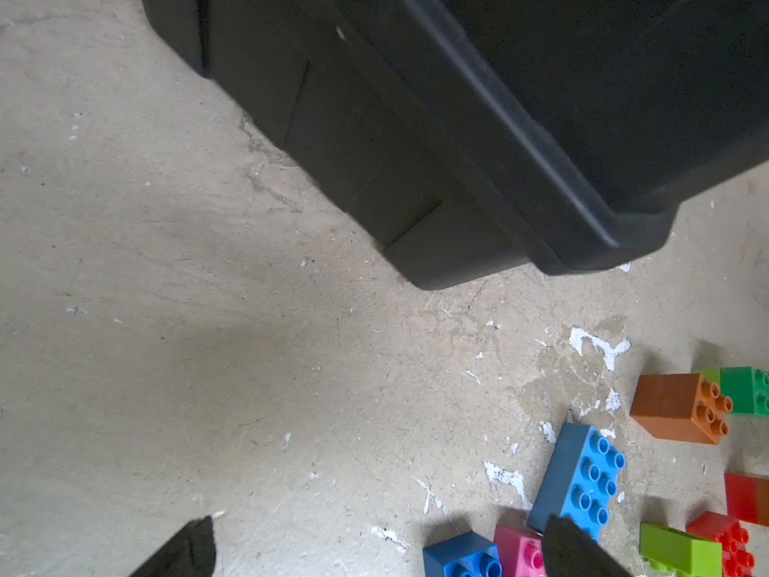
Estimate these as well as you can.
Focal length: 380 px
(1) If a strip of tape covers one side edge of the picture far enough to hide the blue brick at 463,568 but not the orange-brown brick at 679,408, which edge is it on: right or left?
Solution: Left
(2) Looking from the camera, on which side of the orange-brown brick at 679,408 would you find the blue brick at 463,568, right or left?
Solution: Left
